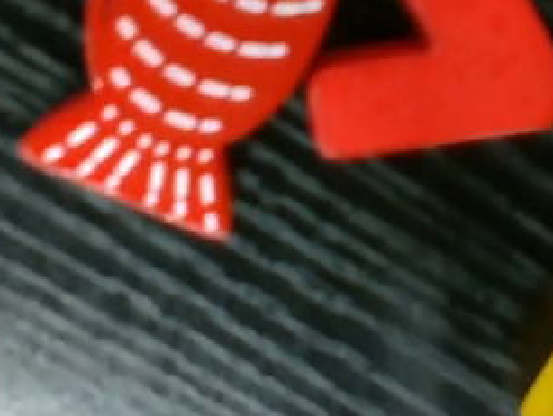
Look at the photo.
<question>Which one's further back, point (152, 244) or the red fish at pixel (206, 0)?</question>
<answer>The more distant is point (152, 244).</answer>
<question>Which one's further back, point (208, 15) or point (168, 375)?</question>
<answer>The more distant is point (168, 375).</answer>
<question>Say whether point (8, 384) is located less than 22 cm from the camera that shot this.</question>
<answer>yes</answer>
